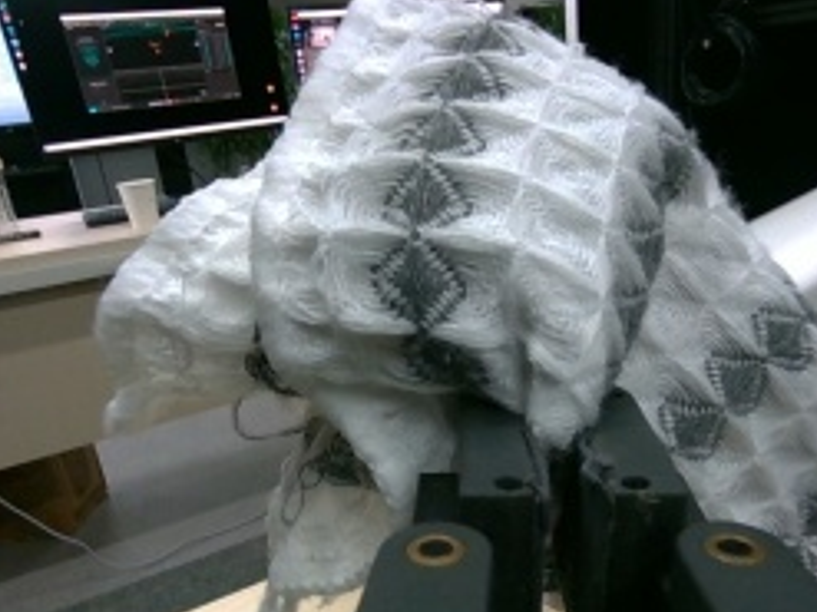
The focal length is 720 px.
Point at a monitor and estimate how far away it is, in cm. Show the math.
Location: (143, 61)
Endpoints: (18, 71), (279, 71)
Apparent span = 279 - 18 = 261 px
Actual span ≈ 59.7 cm
Depth = focal length * actual span / apparent span = 720 * 59.7 / 261 = 164.7 cm
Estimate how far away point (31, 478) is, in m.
1.724
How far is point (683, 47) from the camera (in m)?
1.531
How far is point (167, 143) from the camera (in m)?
1.817
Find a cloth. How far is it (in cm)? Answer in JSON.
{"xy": [484, 226], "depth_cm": 9.1}
